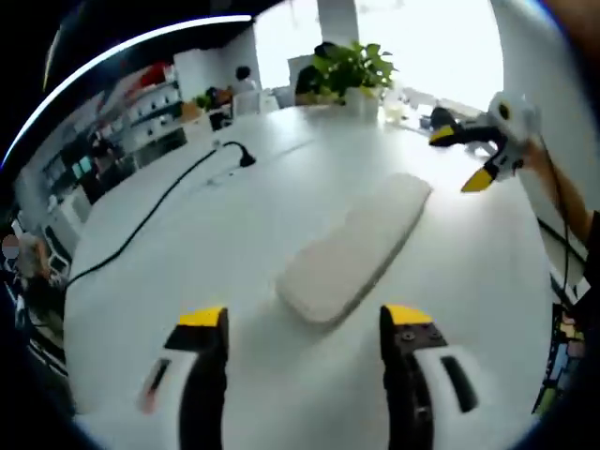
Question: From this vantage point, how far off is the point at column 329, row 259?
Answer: Looks like 0.163 metres.

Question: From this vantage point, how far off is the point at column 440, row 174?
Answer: Looks like 0.309 metres.

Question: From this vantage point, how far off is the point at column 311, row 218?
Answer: Looks like 0.242 metres.

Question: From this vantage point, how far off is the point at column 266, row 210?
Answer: Looks like 0.265 metres.

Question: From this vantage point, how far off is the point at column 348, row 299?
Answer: Looks like 0.133 metres.

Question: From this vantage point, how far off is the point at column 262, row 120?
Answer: Looks like 0.837 metres.

